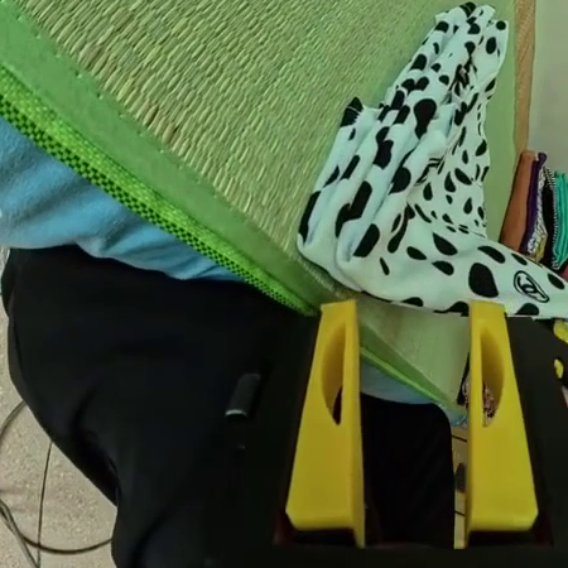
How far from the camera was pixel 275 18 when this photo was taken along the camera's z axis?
0.754 feet

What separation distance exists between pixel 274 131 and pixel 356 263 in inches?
4.64

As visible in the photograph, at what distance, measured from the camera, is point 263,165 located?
0.254 meters

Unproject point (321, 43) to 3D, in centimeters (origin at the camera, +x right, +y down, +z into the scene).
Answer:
(1.7, -20.6, 27.2)

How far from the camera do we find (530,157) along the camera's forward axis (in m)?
1.513

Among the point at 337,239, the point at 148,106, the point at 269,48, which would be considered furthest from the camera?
the point at 337,239

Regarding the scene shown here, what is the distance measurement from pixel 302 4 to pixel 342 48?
68 mm

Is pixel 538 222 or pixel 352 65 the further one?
pixel 538 222

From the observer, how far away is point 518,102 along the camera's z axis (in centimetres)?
115.2

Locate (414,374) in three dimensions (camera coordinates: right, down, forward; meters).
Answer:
(0.263, 0.186, 0.682)

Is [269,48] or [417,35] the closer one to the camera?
[269,48]

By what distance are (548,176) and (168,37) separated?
1.924 m

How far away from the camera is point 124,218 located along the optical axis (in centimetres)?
21.9

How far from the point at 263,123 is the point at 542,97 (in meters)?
1.927

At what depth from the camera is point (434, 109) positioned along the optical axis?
1.165ft

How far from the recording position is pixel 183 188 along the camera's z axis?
20.9cm

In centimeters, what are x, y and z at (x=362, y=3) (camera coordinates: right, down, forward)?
(5.4, -28.9, 30.0)

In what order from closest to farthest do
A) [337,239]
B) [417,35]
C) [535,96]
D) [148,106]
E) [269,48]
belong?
[148,106]
[269,48]
[337,239]
[417,35]
[535,96]

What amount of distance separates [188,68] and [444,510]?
1.072 metres

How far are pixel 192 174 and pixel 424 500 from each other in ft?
3.117

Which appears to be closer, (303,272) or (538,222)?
(303,272)

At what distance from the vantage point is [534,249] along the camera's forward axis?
1391 mm

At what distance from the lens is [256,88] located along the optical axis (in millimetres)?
235
